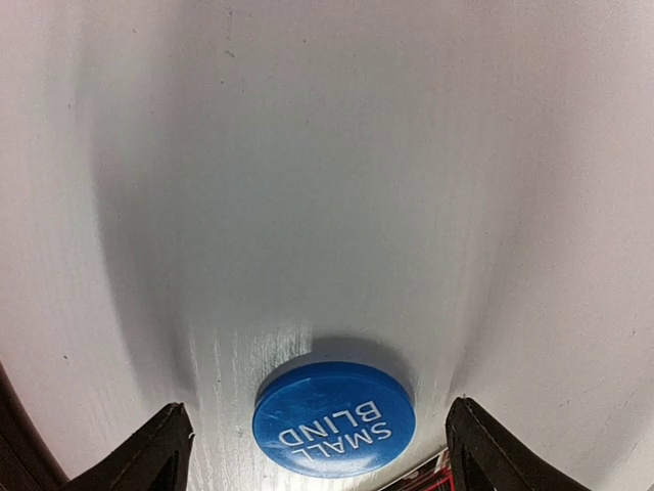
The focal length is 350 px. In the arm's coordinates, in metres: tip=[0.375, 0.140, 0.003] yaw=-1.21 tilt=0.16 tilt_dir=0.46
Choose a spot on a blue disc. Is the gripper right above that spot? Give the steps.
Blue disc: at (332, 418)
Spot straight below the gripper: (317, 425)
Offset right in the picture: about 0.004 m
Offset up in the picture: about 0.003 m
Picture right, in the arm's axes = (cos(yaw), sin(yaw)) = (cos(-1.21), sin(-1.21)) = (0.353, -0.936)
Picture up, in the arm's axes = (-sin(yaw), cos(yaw)) = (0.936, 0.353)
Move = offset right * picture right + offset up * picture up = 0.004 * (0.353, -0.936) + 0.003 * (0.936, 0.353) = (0.004, -0.003) m
Target = tip + move = (0.375, 0.140) + (0.004, -0.003) = (0.379, 0.137) m
Length of the move = sqrt(0.004^2 + (-0.003)^2) = 0.005 m
Lined up (within 0.02 m)? 0.005 < 0.02, so yes
